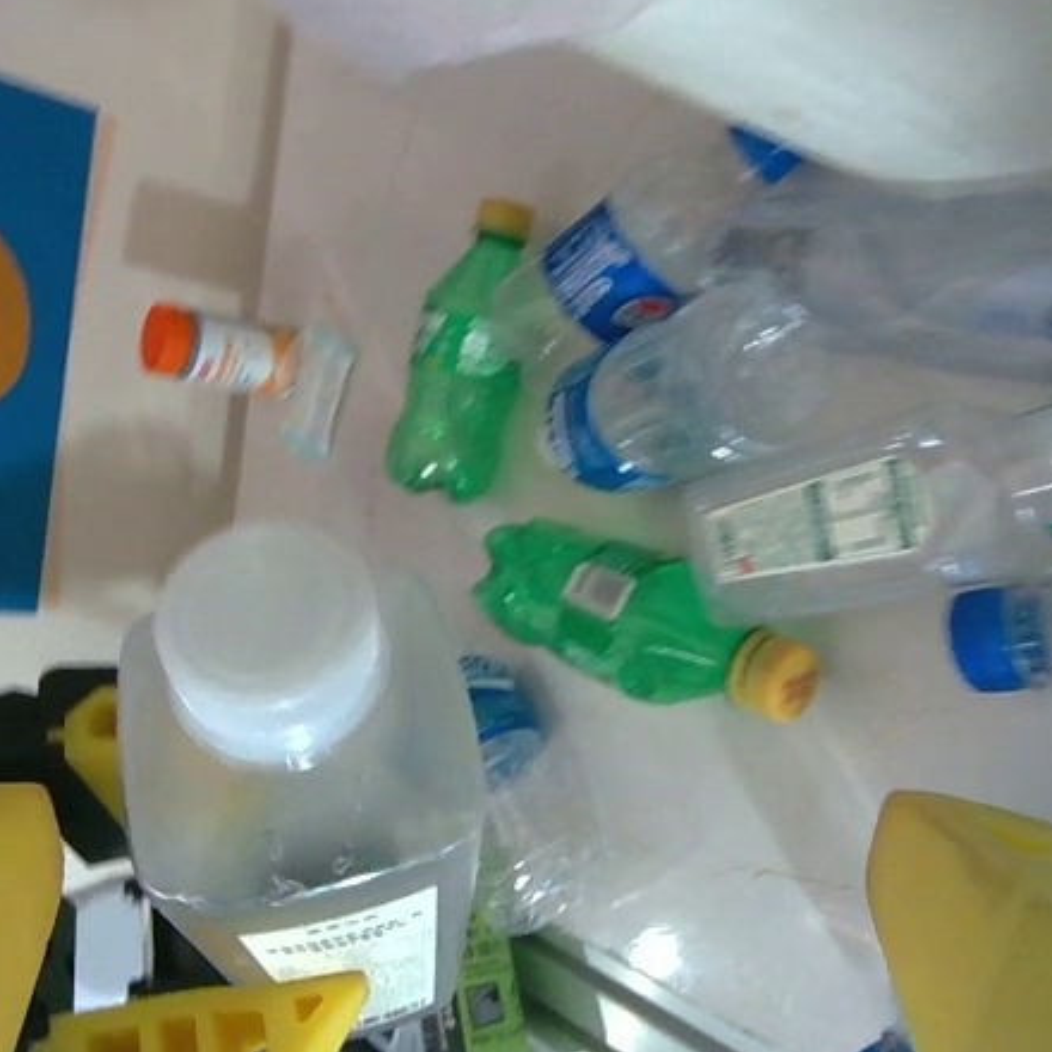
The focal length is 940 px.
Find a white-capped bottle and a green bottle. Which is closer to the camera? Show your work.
White-capped bottle: pixel (952, 496), depth ≈ 28.2 cm
Green bottle: pixel (465, 376), depth ≈ 47.5 cm
Depths: 28.2 < 47.5
Closer to the camera: white-capped bottle
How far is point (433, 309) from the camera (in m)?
0.486
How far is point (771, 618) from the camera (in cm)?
32.5
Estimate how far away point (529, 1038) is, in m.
0.461
